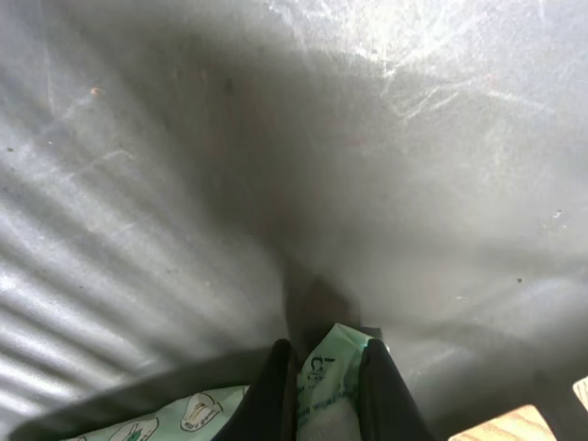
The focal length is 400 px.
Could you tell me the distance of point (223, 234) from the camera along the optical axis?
0.08 meters

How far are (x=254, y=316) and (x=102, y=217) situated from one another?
0.04 metres

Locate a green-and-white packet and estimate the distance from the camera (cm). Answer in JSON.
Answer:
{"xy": [330, 382], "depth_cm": 8.6}

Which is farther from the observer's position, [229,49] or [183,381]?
[183,381]

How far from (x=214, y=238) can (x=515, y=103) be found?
0.208 feet

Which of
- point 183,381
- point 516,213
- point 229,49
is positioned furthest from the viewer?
point 183,381

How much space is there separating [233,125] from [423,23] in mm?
35

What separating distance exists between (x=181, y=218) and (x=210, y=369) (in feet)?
0.16

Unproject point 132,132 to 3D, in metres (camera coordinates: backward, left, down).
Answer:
(-0.068, 0.027, -0.015)

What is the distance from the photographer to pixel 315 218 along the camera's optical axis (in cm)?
8.2

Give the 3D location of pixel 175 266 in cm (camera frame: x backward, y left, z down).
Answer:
(-8.5, 2.5, 1.0)

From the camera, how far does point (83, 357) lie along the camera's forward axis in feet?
0.32

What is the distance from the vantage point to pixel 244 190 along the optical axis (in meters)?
0.08

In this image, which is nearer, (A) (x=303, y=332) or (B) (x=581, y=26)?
(B) (x=581, y=26)

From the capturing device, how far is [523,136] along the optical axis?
0.245 feet

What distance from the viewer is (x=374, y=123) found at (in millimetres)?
71

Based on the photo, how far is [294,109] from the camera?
0.224ft

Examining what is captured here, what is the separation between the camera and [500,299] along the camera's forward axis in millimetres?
101
